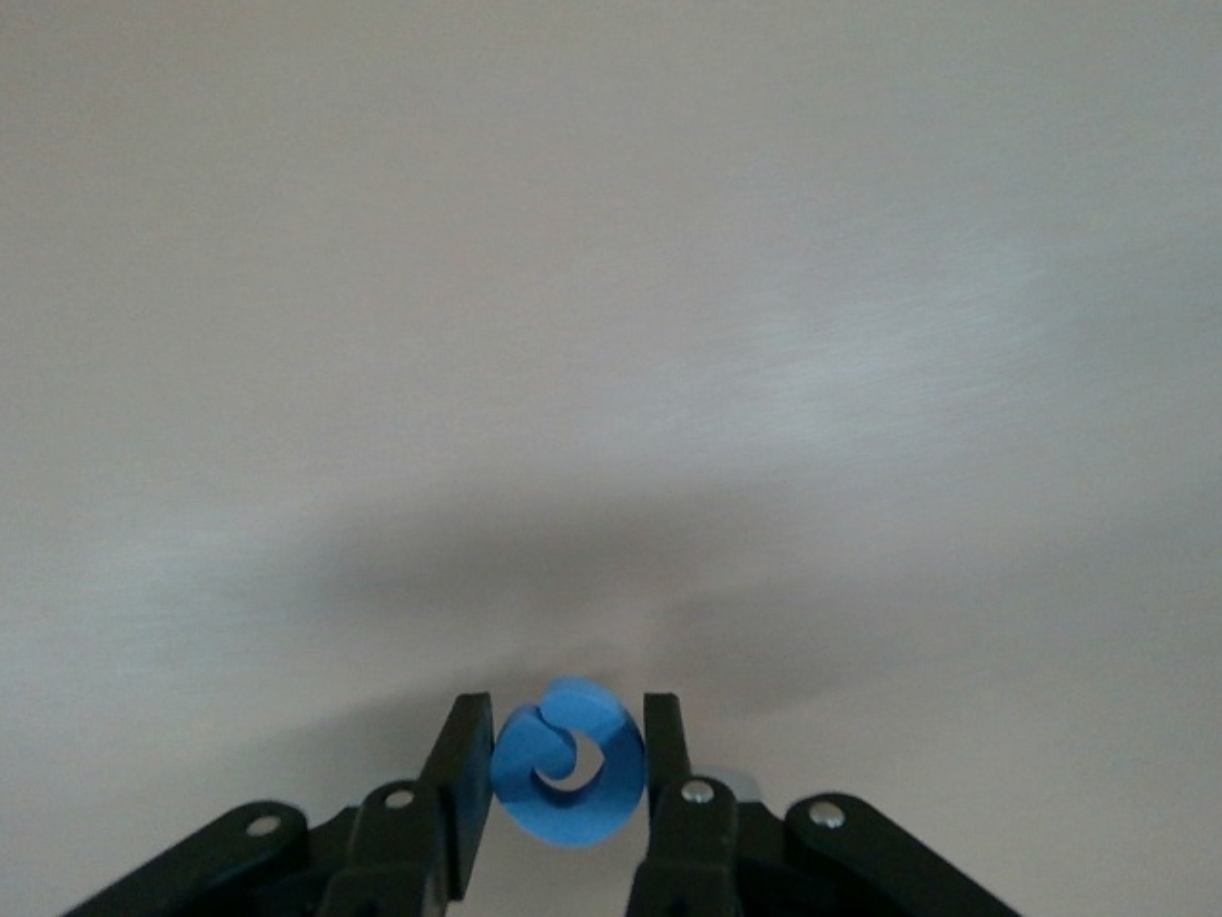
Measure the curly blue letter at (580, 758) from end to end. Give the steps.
Actual size ≈ 3.1 cm
Opposite edges: (510, 812), (633, 719)
Size in the image = sqrt((633 - 510)^2 + (812 - 719)^2) = 154 px
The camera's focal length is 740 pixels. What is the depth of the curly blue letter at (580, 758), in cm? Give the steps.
Depth = focal length * actual size / size in the image = 740 * 3.1 / 154 = 14.9 cm
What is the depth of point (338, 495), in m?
0.21
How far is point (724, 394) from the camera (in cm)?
19.9
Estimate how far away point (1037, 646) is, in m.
0.19
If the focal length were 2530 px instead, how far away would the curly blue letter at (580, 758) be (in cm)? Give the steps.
Depth = focal length * actual size / size in the image = 2530 * 3.1 / 154 = 50.9 cm
